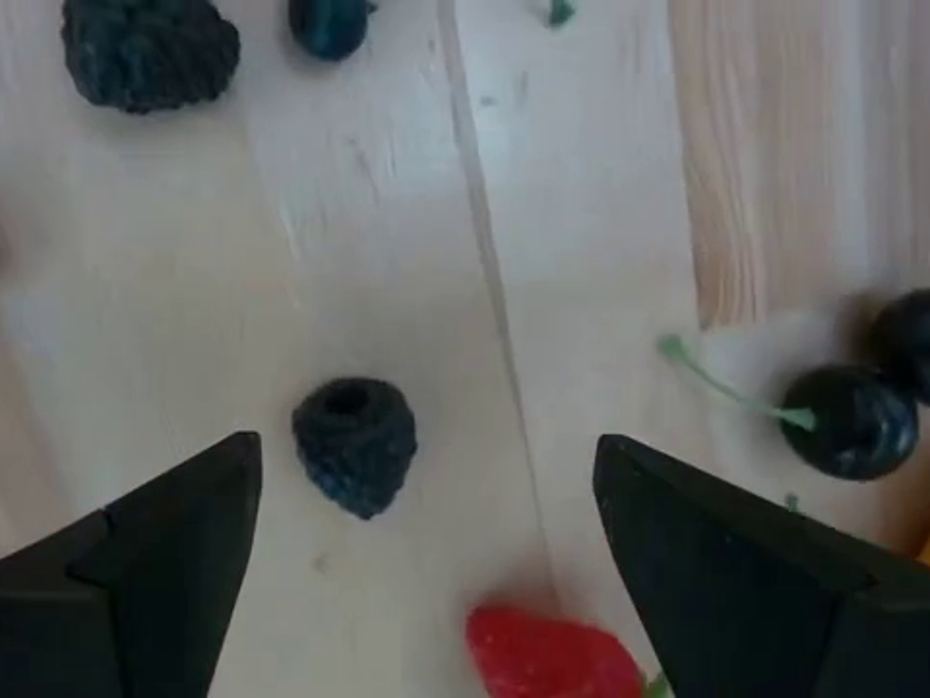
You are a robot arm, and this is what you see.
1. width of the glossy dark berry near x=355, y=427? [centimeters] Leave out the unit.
2.3
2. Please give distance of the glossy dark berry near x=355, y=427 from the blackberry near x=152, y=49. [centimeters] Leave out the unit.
6.9
